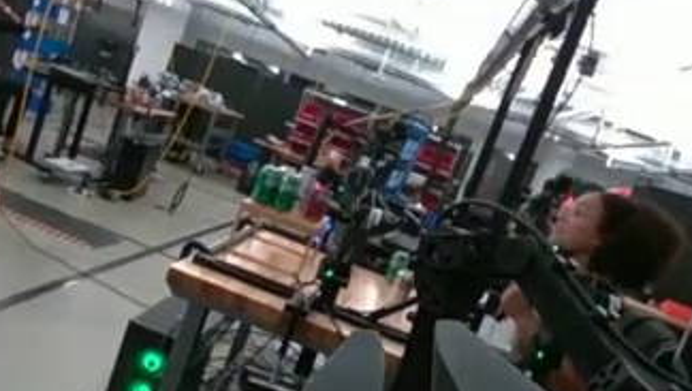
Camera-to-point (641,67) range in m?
5.22 metres
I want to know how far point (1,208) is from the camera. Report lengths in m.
4.51 metres
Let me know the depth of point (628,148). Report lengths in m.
5.30 metres
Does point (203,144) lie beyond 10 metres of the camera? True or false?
false
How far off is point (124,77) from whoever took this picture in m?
5.59 metres
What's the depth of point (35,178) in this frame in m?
5.46 metres
